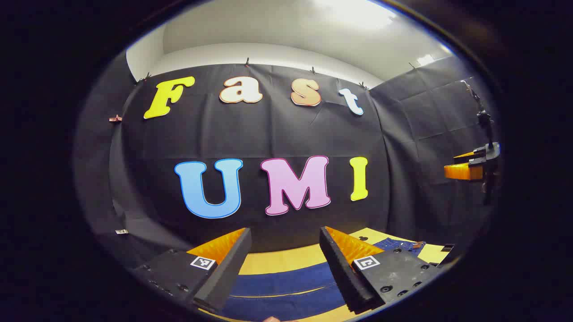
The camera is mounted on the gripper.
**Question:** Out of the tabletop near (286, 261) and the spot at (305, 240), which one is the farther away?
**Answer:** The spot at (305, 240)

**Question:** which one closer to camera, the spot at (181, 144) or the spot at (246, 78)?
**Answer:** The spot at (181, 144)

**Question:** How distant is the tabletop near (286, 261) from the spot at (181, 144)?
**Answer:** Around 33.5 in

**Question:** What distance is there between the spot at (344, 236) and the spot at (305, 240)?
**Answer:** Around 27.8 in

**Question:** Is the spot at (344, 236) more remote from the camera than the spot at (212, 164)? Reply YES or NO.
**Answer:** NO

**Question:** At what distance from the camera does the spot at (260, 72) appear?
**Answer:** Around 28.6 in

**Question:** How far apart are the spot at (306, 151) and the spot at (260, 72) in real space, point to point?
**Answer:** Around 25.6 in

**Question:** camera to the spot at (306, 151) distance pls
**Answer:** Around 28.2 in

